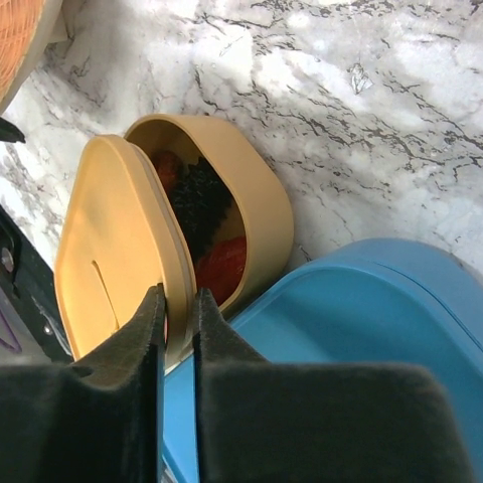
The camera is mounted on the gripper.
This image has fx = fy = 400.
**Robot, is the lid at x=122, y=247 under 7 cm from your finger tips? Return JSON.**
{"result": true}

